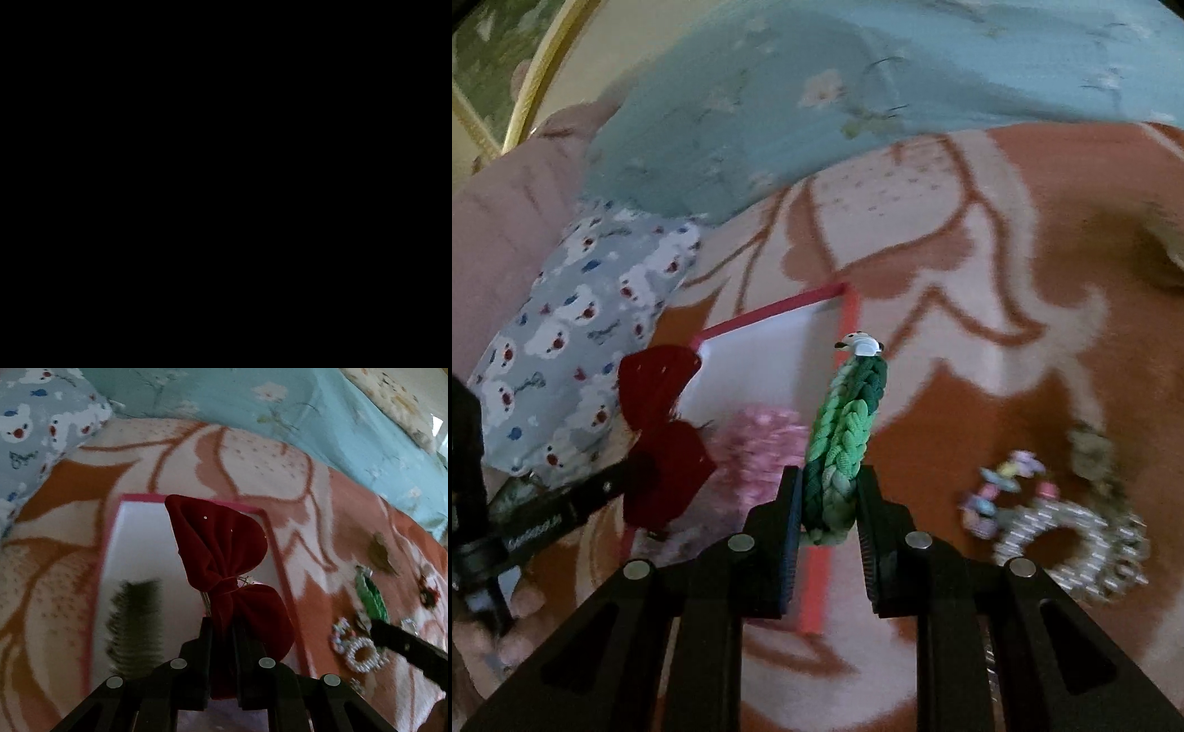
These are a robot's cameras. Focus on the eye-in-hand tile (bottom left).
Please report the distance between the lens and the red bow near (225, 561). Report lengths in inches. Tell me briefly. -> Depth: 4.7 inches.
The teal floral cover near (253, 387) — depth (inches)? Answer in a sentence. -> The camera is 13.9 inches from the teal floral cover near (253, 387).
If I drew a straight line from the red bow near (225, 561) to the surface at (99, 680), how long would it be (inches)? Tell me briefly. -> Roughly 7.0 inches.
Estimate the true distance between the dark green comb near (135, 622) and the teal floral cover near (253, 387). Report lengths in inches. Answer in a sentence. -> My estimate is 18.7 inches.
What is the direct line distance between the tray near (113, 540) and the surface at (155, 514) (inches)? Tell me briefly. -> About 2.9 inches, straight-line.
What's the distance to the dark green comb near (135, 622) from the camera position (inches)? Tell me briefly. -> Roughly 8.0 inches.
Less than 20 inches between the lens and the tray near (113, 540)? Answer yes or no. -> Yes
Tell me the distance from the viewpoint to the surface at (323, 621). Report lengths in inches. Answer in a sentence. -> It's roughly 9.7 inches from the lens.
